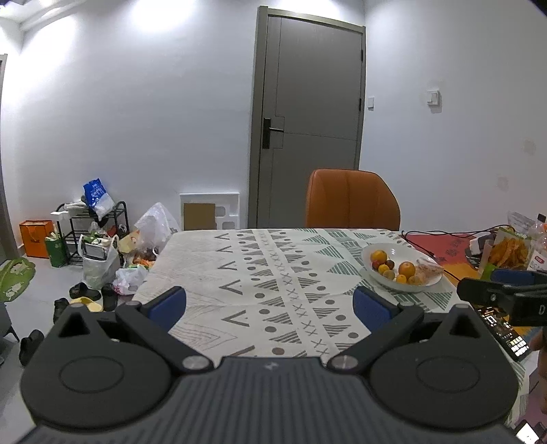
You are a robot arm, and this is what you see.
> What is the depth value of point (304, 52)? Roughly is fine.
About 1.6 m.
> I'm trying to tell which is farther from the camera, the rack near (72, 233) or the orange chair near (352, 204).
The rack.
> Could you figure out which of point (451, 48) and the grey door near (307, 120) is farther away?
The grey door near (307, 120).
